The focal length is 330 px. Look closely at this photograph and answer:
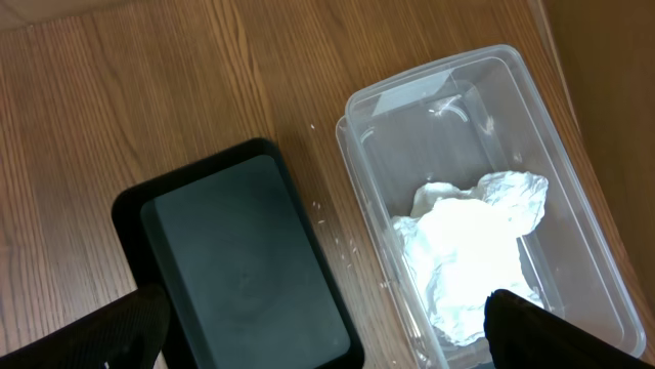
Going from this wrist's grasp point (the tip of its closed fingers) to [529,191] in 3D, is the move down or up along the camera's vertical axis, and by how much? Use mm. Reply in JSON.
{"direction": "up", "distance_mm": 28}

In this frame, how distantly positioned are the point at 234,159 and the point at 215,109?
69 mm

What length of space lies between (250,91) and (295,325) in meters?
0.284

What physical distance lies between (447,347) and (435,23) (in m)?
0.412

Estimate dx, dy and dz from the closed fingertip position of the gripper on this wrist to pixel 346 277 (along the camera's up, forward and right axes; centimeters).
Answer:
(-7.4, 29.6, 2.1)

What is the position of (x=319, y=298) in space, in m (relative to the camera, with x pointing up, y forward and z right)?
(-0.130, 0.384, -0.011)

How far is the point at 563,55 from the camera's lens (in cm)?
44.7

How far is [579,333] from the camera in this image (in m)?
0.068

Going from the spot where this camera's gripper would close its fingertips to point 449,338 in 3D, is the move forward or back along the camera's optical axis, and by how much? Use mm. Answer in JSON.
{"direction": "forward", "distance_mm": 244}

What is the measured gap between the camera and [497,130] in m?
0.396

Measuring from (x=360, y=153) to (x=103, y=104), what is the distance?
0.319m

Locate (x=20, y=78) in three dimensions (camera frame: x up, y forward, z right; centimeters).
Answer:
(12.8, 39.3, -36.8)

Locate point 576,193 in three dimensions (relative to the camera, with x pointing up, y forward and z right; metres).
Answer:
(-0.007, 0.315, 0.237)

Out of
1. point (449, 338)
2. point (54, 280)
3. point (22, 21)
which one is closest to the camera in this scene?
point (449, 338)

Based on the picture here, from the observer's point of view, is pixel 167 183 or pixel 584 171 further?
pixel 584 171

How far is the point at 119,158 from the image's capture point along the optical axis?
0.389 meters

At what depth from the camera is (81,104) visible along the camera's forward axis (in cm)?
39.4

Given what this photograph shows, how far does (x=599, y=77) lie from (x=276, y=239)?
442 mm

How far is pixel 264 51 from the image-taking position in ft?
1.378

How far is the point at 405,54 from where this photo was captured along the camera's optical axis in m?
0.434

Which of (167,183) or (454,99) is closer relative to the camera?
(167,183)

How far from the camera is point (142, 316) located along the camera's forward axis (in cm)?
8.2

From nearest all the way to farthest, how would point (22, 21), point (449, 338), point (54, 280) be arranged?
point (449, 338) → point (54, 280) → point (22, 21)

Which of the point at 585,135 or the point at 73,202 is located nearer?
the point at 73,202

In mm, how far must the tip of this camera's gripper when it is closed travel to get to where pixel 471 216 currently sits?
290

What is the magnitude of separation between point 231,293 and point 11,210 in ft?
0.874

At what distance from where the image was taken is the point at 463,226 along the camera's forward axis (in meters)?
0.345
